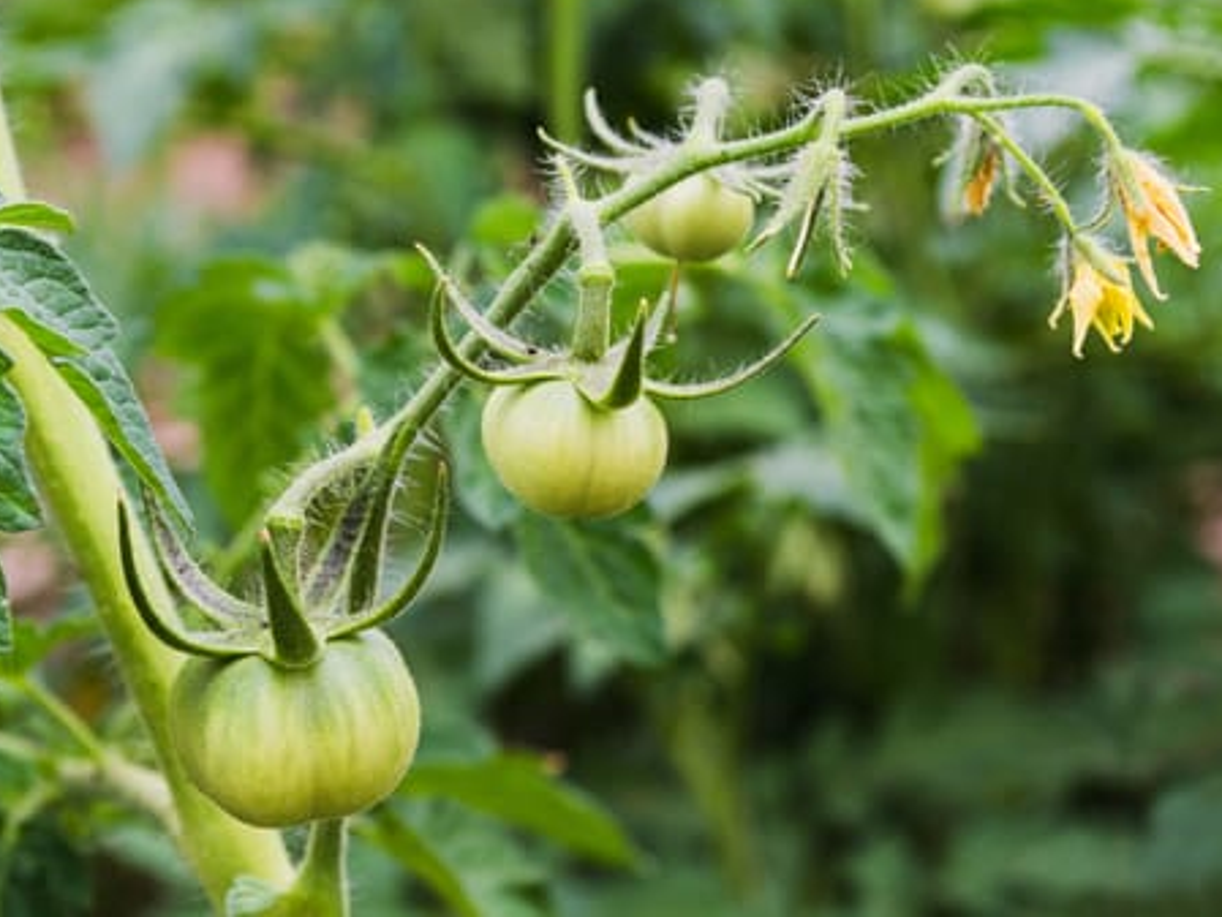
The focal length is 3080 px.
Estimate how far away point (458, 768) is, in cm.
47.3
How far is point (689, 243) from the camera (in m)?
0.38
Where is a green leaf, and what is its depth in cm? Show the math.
Position in the image: (888, 420)
Edges: (850, 281), (929, 570)
Apparent size = √((929 - 850)² + (570 - 281)²) = 300 px
Actual size ≈ 5.1 cm
Distance = focal length × actual size / apparent size = 3080 × 5.1 / 300 = 52.4 cm
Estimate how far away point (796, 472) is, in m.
0.70
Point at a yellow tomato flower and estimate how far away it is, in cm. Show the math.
Position in the image: (1155, 213)
Edges: (1130, 151), (1163, 297)
Apparent size = √((1163 - 1130)² + (297 - 151)²) = 150 px
Actual size ≈ 1.7 cm
Distance = focal length × actual size / apparent size = 3080 × 1.7 / 150 = 34.9 cm
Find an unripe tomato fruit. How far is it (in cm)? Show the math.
Position in the image: (298, 730)
Edges: (175, 744), (420, 717)
Apparent size = √((420 - 175)² + (744 - 717)²) = 246 px
Actual size ≈ 2.7 cm
Distance = focal length × actual size / apparent size = 3080 × 2.7 / 246 = 33.8 cm
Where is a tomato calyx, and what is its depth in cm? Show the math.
Position in the image: (570, 365)
Edges: (431, 333), (768, 368)
Apparent size = √((768 - 431)² + (368 - 333)²) = 339 px
Actual size ≈ 3.8 cm
Distance = focal length × actual size / apparent size = 3080 × 3.8 / 339 = 34.5 cm
